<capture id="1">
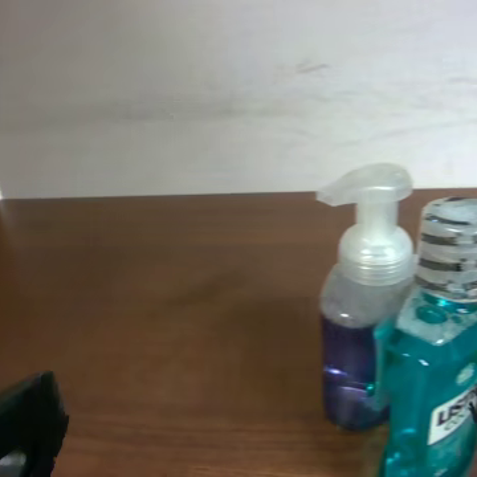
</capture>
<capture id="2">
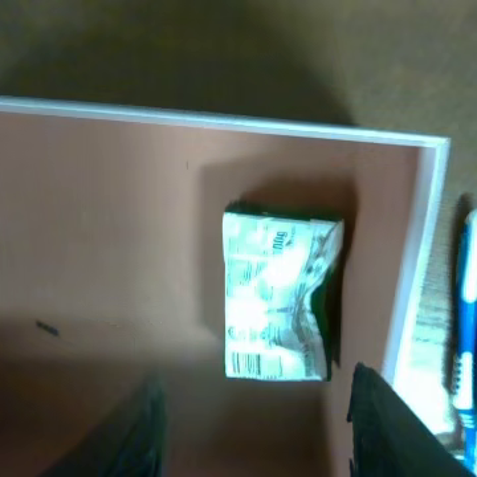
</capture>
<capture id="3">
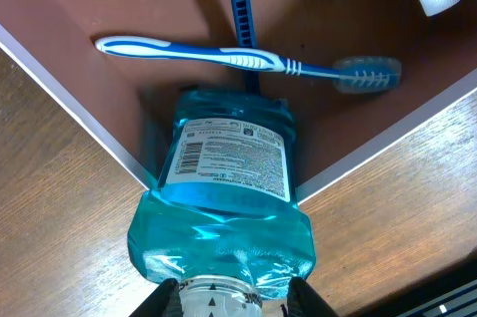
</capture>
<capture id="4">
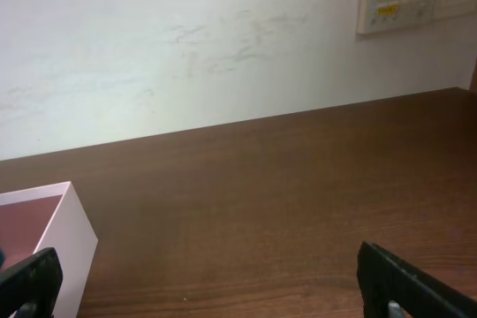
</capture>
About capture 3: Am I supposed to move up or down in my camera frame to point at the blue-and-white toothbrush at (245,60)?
up

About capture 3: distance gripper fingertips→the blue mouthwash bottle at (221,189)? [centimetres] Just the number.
5.1

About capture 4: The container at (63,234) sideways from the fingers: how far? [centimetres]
13.0 left

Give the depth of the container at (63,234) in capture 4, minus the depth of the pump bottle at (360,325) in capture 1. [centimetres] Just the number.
3.7

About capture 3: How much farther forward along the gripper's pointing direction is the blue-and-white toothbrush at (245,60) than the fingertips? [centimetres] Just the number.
13.7

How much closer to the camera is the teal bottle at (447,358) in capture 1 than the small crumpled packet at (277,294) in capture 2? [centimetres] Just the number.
4.1

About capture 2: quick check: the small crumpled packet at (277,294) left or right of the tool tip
right

